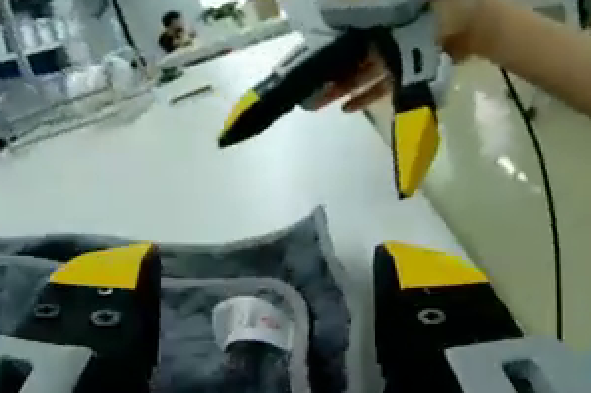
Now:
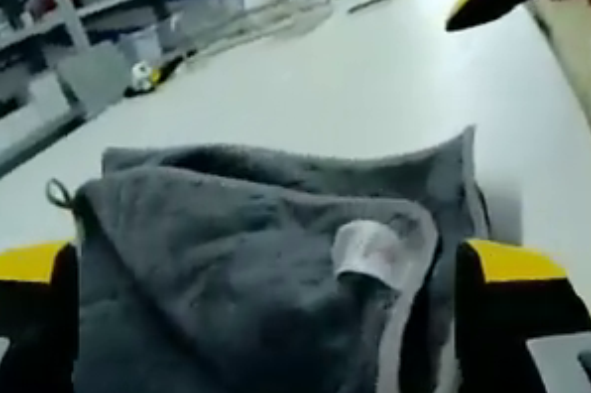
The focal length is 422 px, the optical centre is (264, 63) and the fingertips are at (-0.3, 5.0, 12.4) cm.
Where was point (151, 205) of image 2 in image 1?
[15, 296]
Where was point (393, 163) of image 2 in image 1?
[248, 246]
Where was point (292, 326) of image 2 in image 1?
out of view
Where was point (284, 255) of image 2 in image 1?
[164, 334]
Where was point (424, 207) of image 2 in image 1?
[287, 283]
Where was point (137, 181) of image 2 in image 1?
out of view
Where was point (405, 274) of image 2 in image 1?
[290, 338]
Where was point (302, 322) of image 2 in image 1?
[208, 388]
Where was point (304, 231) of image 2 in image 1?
[175, 312]
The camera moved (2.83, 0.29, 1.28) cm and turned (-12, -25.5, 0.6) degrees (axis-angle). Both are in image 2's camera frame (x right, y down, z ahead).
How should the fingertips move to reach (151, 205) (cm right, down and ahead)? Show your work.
Match in image 1: (15, 296)
Lens distortion: too large to triangulate
Depth ≈ 26.0 cm
Right of the camera ≈ -7.4 cm
Down from the camera ≈ 9.3 cm
Offset = (right, down, depth) − fingertips = (-7.4, 9.3, 26.0) − (-0.3, 5.0, 12.4) = (-7.1, 4.3, 13.6) cm
If I closed now, would that point be between the fingertips? no
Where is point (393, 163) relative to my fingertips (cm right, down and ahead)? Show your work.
Match in image 1: (248, 246)
Lens distortion: too large to triangulate
Depth ≈ 25.8 cm
Right of the camera ≈ 8.3 cm
Down from the camera ≈ 6.4 cm
Offset = (right, down, depth) − fingertips = (8.3, 6.4, 25.8) − (-0.3, 5.0, 12.4) = (8.6, 1.4, 13.4) cm
If I closed now, would that point be between the fingertips? no
